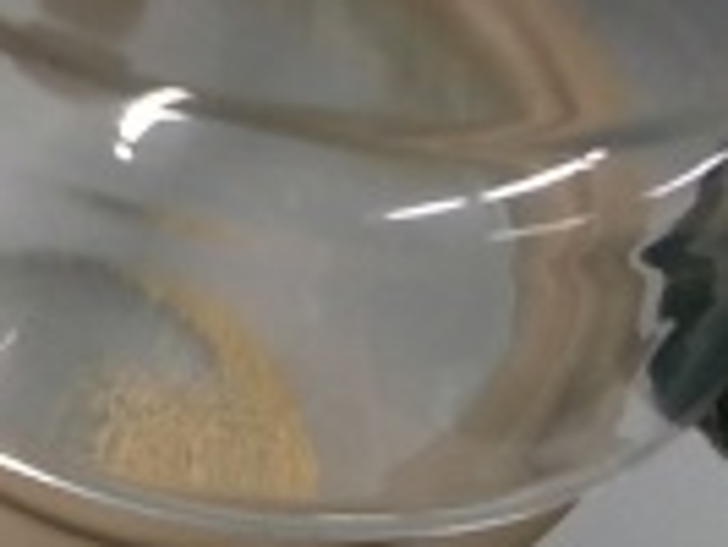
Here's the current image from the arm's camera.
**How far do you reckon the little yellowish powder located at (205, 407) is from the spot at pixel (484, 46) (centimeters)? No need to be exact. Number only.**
4

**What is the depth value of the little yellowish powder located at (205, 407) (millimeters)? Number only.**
75

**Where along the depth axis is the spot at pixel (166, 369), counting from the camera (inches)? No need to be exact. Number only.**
3

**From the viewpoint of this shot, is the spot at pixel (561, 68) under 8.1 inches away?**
Yes

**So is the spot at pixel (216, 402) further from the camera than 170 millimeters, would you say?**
No

